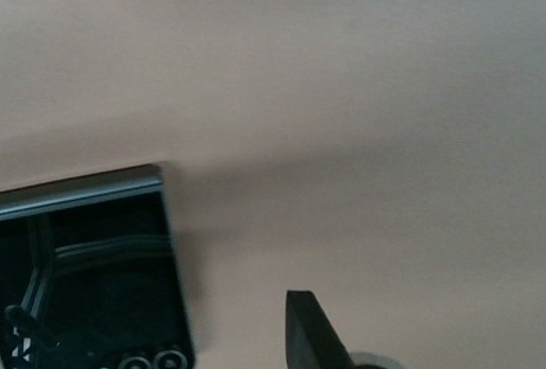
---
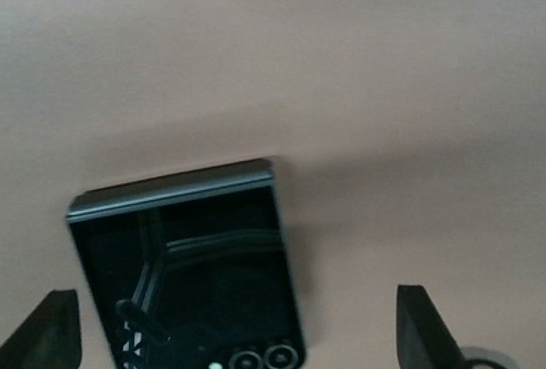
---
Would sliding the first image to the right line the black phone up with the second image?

yes

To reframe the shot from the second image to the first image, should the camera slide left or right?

right

